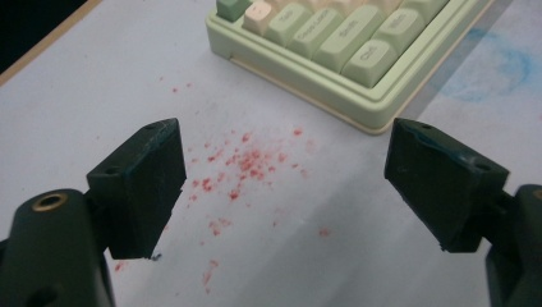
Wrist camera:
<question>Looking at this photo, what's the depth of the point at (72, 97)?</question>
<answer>256 mm</answer>
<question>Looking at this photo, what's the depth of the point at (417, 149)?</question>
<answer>85 mm</answer>
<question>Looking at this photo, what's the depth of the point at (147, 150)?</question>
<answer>80 mm</answer>
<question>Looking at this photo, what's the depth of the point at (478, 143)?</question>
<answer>125 mm</answer>
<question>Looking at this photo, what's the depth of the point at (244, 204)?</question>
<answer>148 mm</answer>
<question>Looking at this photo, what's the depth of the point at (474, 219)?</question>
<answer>72 mm</answer>
